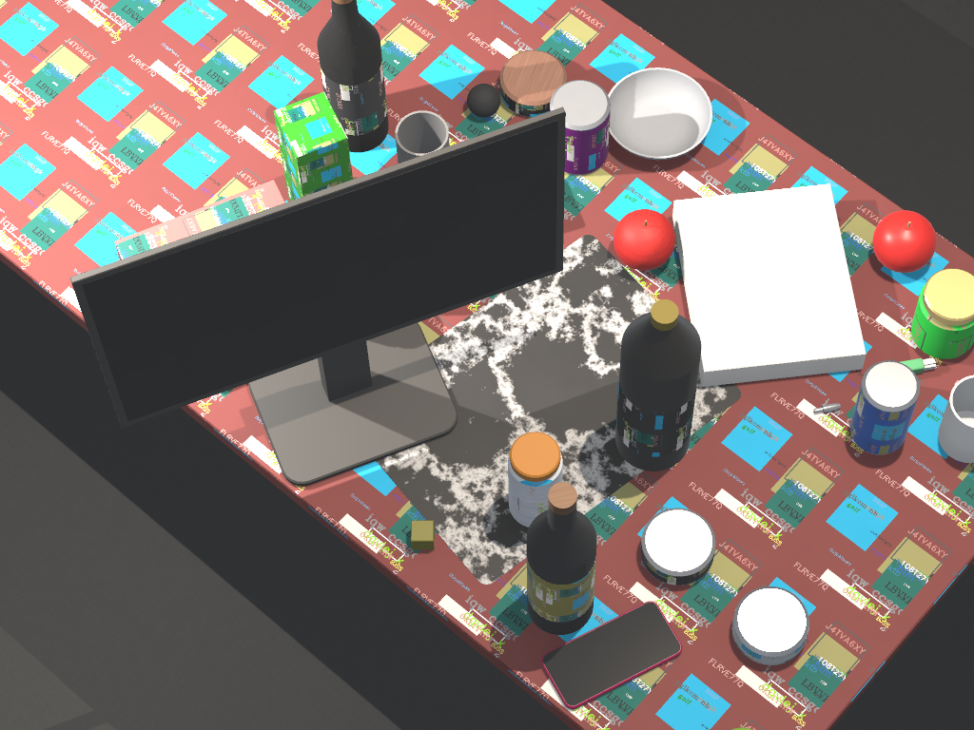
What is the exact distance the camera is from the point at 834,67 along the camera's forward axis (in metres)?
4.001

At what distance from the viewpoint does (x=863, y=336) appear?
9.629ft

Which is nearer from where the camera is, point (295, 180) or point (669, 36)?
point (295, 180)

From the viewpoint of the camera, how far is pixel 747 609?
273.7 cm

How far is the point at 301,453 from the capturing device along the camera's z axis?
9.398ft

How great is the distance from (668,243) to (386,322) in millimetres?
389

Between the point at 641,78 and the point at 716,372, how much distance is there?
43.3 centimetres

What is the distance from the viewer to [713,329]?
2897mm

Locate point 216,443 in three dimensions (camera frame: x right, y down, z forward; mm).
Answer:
(-413, 120, 3704)

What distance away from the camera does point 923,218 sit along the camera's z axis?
2938 mm

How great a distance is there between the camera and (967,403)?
286.4 centimetres

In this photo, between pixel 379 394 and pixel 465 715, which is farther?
pixel 465 715

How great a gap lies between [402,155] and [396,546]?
0.491m

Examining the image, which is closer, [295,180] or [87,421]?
[295,180]

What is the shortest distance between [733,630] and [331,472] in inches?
19.89

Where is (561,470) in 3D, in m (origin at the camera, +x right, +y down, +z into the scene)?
(0.084, 0.119, 2.733)

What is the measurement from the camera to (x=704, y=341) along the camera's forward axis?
2889 millimetres
